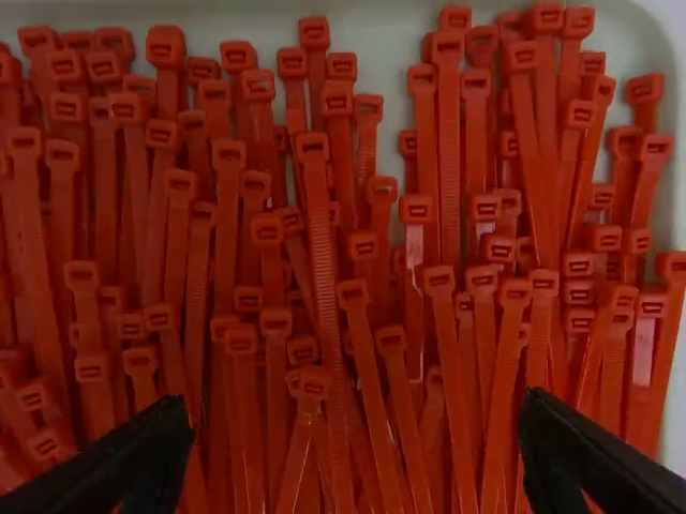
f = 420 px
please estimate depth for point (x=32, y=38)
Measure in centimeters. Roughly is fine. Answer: 12
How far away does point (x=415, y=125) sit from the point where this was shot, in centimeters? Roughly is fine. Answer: 13
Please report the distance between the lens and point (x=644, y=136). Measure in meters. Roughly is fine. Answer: 0.13
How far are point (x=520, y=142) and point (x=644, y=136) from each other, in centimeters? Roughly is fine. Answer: 4
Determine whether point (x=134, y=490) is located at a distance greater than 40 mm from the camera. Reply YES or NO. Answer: YES
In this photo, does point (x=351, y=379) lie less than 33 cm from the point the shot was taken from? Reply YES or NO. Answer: YES
